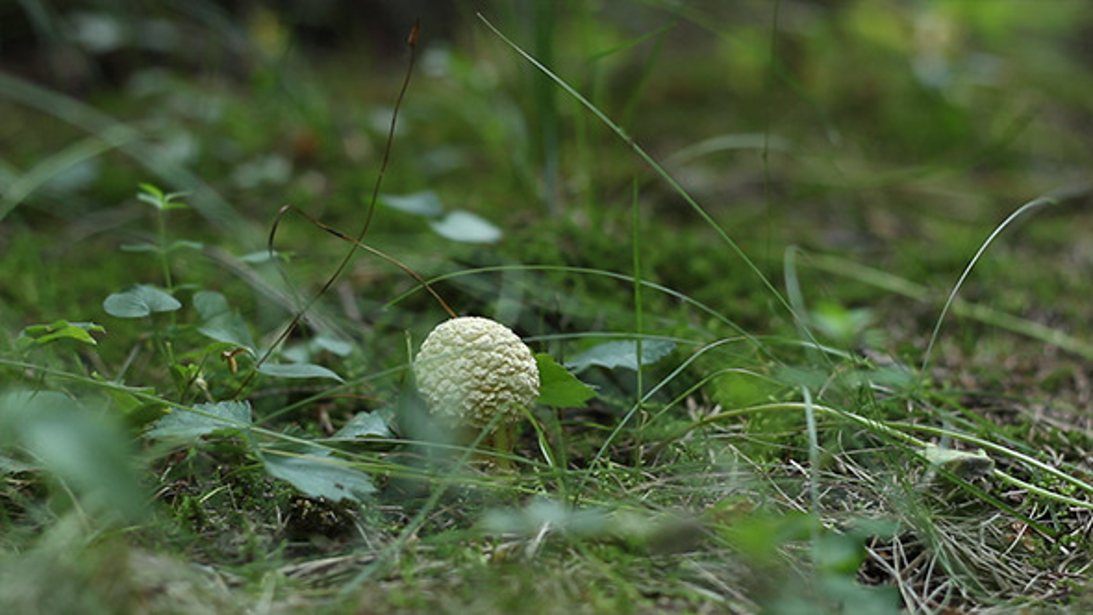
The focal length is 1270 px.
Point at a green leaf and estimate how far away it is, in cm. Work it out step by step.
Position in the image: (319, 476)
Edge pixels: (262, 458), (375, 491)
Apparent span = √((375 - 262)² + (491 - 458)²) = 118 px
Physical span ≈ 3.3 cm
Depth = focal length · physical span / apparent span = 1270 · 3.3 / 118 = 35.5 cm
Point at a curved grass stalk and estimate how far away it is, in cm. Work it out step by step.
Position in the image: (653, 165)
Edge pixels: (478, 13), (797, 317)
Apparent span = √((797 - 478)² + (317 - 13)²) = 441 px
Physical span ≈ 14.1 cm
Depth = focal length · physical span / apparent span = 1270 · 14.1 / 441 = 40.6 cm
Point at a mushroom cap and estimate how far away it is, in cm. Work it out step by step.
Position in the image: (477, 373)
Edge pixels: (417, 356), (538, 389)
Apparent span = √((538 - 417)² + (389 - 356)²) = 125 px
Physical span ≈ 3.9 cm
Depth = focal length · physical span / apparent span = 1270 · 3.9 / 125 = 39.6 cm
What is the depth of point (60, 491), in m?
0.366
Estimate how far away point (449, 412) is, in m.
0.393
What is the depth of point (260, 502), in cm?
37.8
